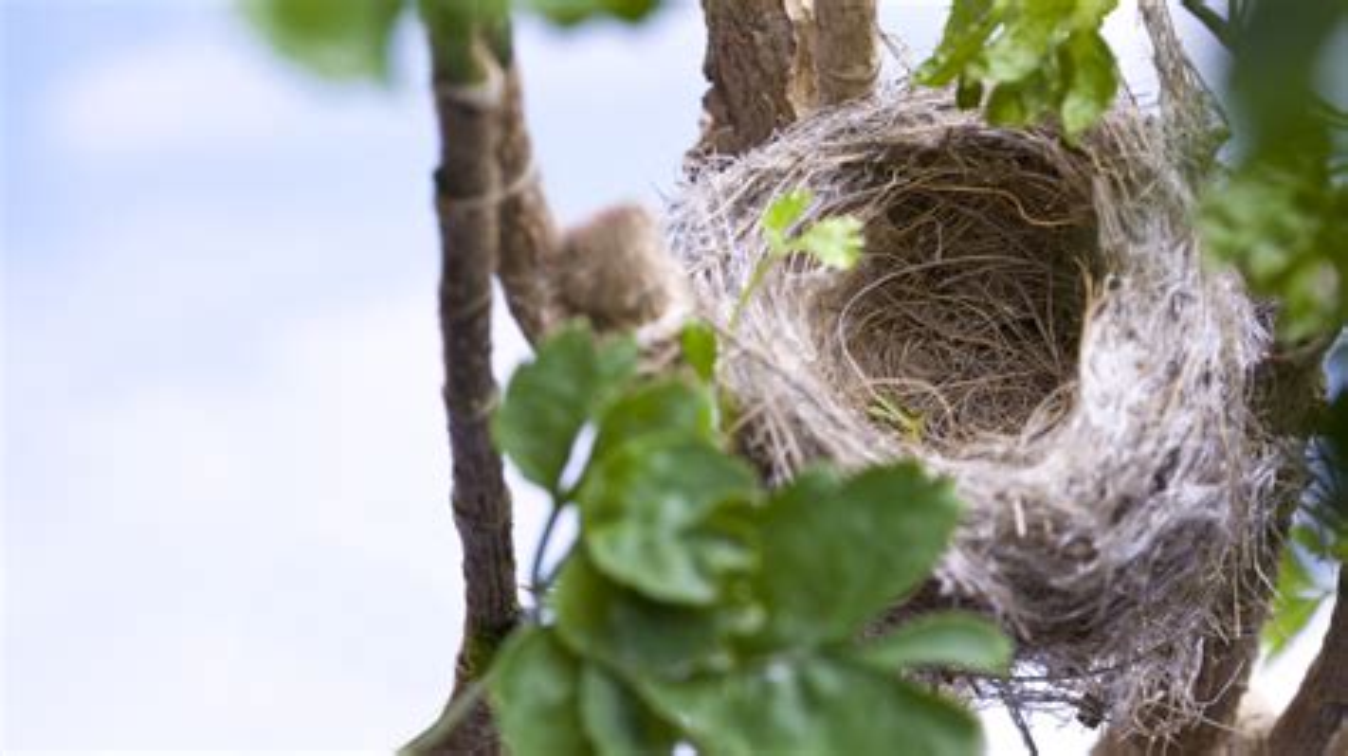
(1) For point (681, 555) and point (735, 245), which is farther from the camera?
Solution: point (735, 245)
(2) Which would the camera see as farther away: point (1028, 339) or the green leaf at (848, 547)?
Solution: point (1028, 339)
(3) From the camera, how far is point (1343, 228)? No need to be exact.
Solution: 53 cm
